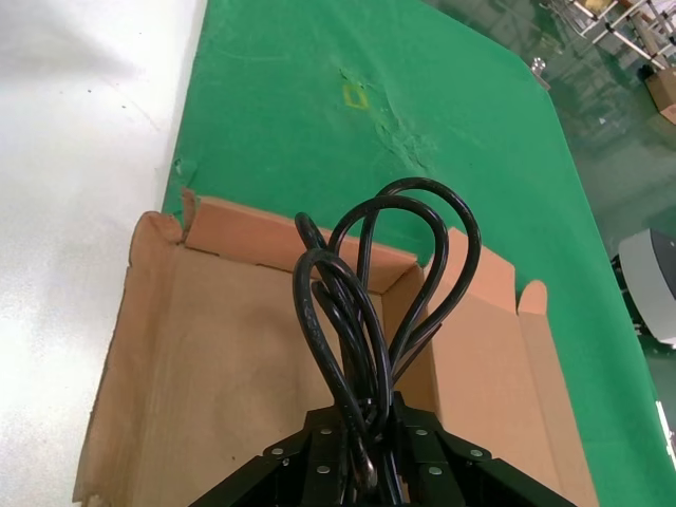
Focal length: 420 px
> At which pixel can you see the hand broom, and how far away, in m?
Not in the image
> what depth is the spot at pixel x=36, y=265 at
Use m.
0.257
